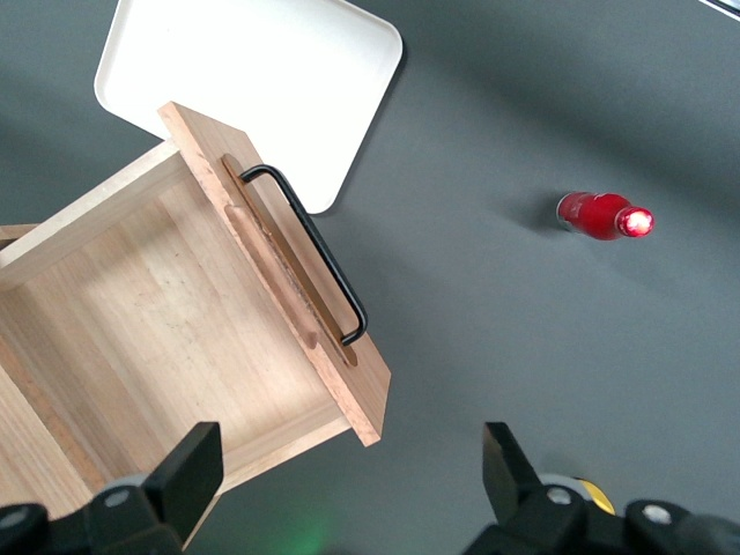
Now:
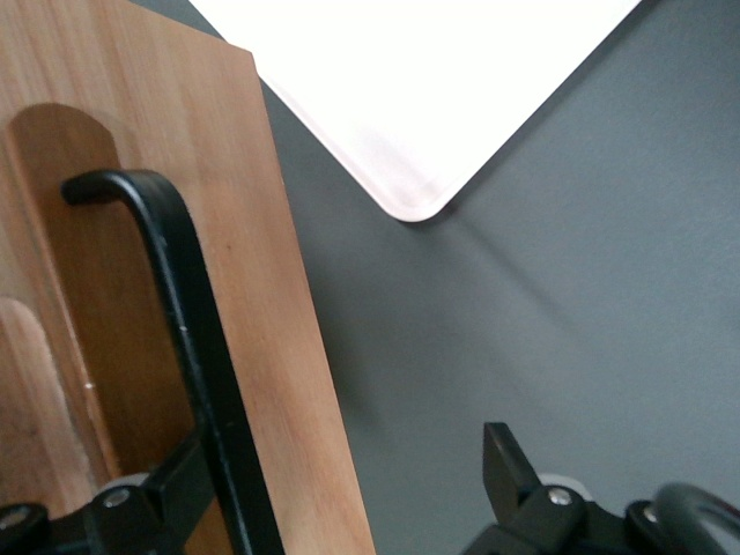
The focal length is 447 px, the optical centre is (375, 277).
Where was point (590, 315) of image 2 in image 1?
[425, 231]
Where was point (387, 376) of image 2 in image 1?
hidden
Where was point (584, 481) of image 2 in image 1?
[457, 323]
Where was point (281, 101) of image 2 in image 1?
hidden
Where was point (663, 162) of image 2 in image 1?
[427, 147]
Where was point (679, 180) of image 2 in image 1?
[437, 153]
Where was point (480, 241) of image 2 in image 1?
[358, 213]
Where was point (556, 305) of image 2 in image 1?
[408, 233]
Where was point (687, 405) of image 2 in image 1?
[484, 258]
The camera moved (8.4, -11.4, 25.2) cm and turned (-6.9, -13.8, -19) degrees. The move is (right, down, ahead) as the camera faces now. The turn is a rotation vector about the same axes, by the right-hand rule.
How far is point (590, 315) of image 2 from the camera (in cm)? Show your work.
Same point in image 1: (425, 231)
Lens distortion: small
Without the rotation = (425, 231) rotated by (6.9, 13.8, 19) degrees = (562, 211)
Shift in y = 211 - 315 = -104 px
Pixels from centre = 211 - 277 = -66 px
Depth = (focal length * move down - pixels from centre * move ahead) / shift = (447 * (-11.4) - (-66) * 25.2) / (-104) = (-5095.8 - (-1663.2)) / (-104) = -3432.6 / (-104) = 33.0 cm
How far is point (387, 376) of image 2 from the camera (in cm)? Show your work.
Same point in image 1: hidden, so can't triangulate
Depth ~ 41.3 cm
